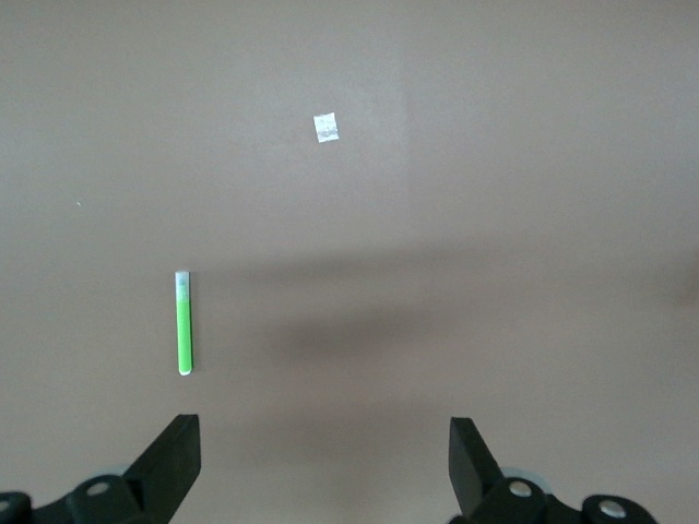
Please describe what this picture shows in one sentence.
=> The picture shows a plain greyish-beige surface bearing a slender green stick-like object with a pale end and a small whitish square, with two black gripper fingers visible at the bottom edge.
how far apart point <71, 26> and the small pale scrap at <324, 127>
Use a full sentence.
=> Measured in 3D, the distance from point <71, 26> to the small pale scrap at <324, 127> is 29 centimeters.
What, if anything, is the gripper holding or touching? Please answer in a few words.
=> Nothing; the gripper is empty.
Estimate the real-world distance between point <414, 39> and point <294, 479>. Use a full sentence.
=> Measured point to point, point <414, 39> and point <294, 479> are 57 centimeters apart.
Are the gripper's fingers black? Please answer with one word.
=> Yes
